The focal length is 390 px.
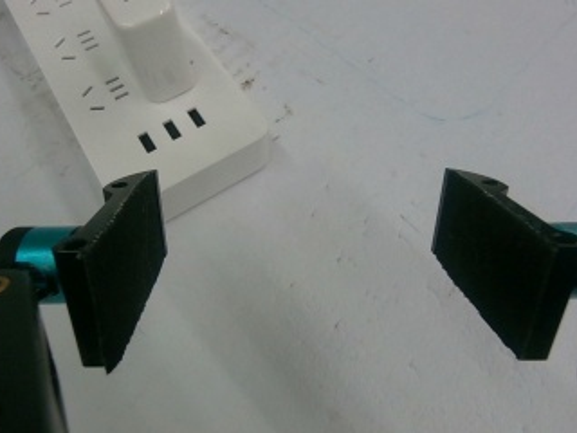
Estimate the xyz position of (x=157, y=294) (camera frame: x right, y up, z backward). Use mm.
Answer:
(-65, -39, -190)

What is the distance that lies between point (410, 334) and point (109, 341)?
149 mm

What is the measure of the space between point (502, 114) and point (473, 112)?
0.018 meters

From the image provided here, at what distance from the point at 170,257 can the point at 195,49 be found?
0.117 metres

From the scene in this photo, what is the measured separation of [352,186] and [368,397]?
4.21 inches

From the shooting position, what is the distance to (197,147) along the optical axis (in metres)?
0.192

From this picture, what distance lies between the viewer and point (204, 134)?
19.5cm

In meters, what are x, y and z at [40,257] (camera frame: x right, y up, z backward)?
(-0.051, -0.008, -0.078)

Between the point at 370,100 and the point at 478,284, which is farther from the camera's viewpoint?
the point at 370,100

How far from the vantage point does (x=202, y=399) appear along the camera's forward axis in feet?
0.565

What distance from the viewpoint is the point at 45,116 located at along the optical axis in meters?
0.231

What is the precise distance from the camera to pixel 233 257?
20.0 cm

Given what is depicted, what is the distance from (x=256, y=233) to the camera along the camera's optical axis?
20.6 centimetres

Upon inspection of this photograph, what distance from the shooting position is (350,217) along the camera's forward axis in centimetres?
21.2

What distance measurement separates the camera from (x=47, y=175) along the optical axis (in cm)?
21.4

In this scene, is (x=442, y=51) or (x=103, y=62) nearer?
(x=103, y=62)

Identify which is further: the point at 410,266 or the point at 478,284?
the point at 410,266

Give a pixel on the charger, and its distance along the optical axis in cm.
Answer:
[150,47], 17.6 cm
